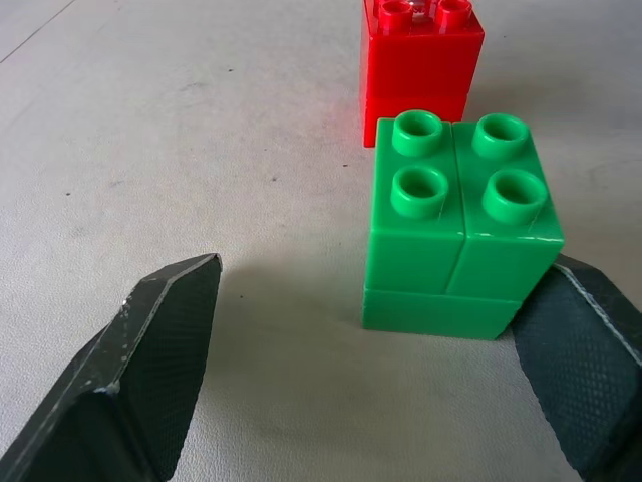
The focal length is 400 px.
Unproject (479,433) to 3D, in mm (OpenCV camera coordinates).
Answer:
(31, 37, 75)

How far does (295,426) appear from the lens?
7.8 centimetres

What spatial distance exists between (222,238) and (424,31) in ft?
0.26

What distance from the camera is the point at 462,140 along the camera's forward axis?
8.1cm

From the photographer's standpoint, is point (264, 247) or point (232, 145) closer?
point (264, 247)

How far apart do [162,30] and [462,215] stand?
186 millimetres

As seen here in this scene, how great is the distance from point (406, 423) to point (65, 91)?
0.584 feet

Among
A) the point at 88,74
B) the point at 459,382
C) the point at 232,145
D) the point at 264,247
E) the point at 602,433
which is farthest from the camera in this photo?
the point at 88,74

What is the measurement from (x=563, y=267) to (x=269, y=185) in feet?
0.26

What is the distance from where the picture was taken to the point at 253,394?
0.268 feet

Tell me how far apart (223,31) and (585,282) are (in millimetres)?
183

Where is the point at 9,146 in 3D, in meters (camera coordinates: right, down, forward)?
(-0.112, -0.035, 0.140)

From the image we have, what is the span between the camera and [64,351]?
0.295 ft

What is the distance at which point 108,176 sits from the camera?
128 millimetres

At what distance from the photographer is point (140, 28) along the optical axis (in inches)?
7.58

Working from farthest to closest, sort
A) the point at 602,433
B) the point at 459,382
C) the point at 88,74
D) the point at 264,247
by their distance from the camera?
the point at 88,74
the point at 264,247
the point at 459,382
the point at 602,433

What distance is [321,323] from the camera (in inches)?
3.59

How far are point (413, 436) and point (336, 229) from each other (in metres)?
0.05

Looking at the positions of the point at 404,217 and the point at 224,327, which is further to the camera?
the point at 224,327

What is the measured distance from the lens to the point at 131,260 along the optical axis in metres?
0.11

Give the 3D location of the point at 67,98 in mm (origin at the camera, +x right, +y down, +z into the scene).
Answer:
(-103, -58, 158)

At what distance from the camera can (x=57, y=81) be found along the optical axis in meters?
0.17

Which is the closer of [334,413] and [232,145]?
[334,413]
